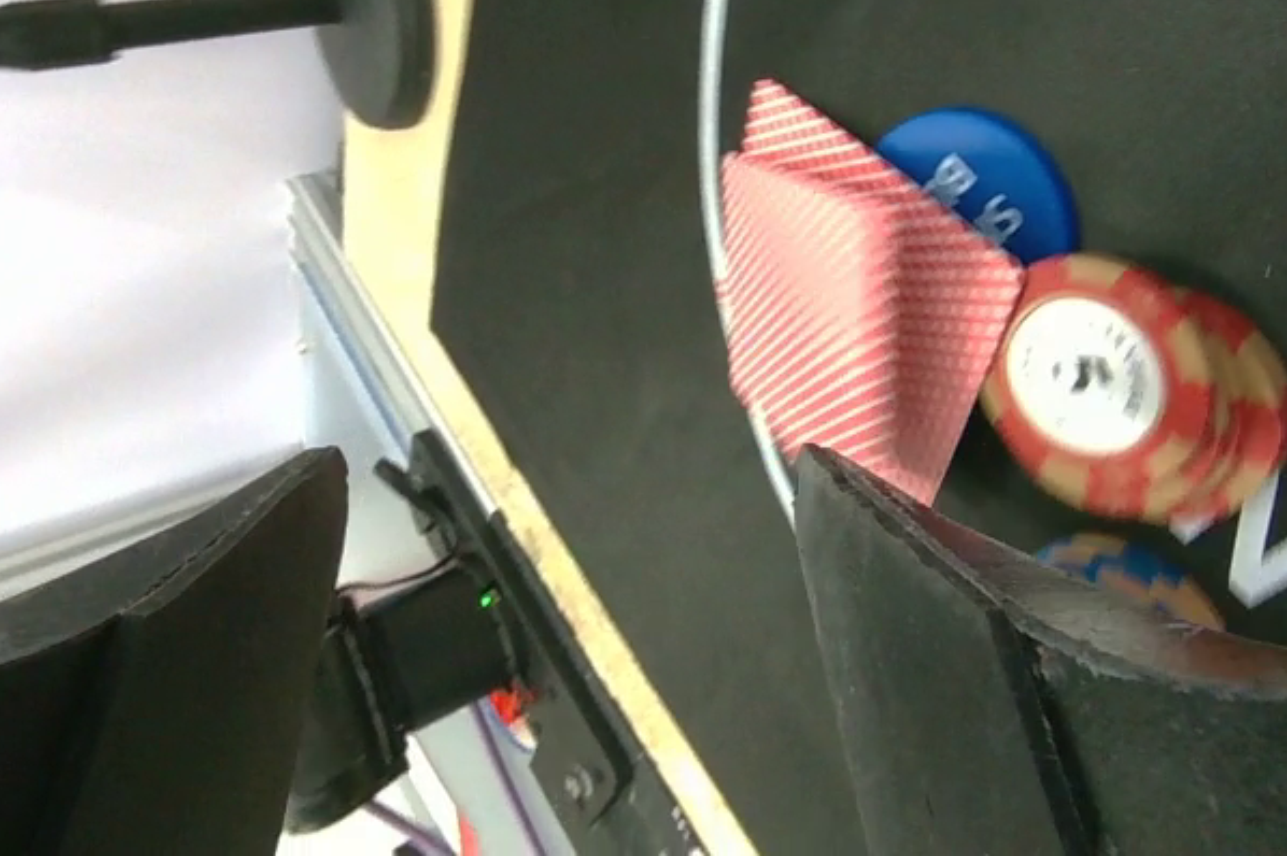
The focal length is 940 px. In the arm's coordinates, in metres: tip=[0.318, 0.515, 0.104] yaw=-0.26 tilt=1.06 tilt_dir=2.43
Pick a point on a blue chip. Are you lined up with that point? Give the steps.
Blue chip: at (976, 162)
Going straight down, the gripper lands at: (887, 402)
Offset right in the picture ≈ -0.001 m
Offset up in the picture ≈ 0.046 m
Picture right, in the arm's axes = (cos(yaw), sin(yaw)) = (cos(-0.26), sin(-0.26)) = (0.966, -0.257)
Picture up, in the arm's axes = (-sin(yaw), cos(yaw)) = (0.257, 0.966)
Move = offset right · picture right + offset up · picture up = -0.001 · (0.966, -0.257) + 0.046 · (0.257, 0.966) = (0.011, 0.045) m
New position = tip + move = (0.318, 0.515) + (0.011, 0.045) = (0.329, 0.560) m
Distance to move = √(0.011² + 0.045²) = 0.046 m
Lined up (within 0.02 m)? 0.046 ≥ 0.02, so no
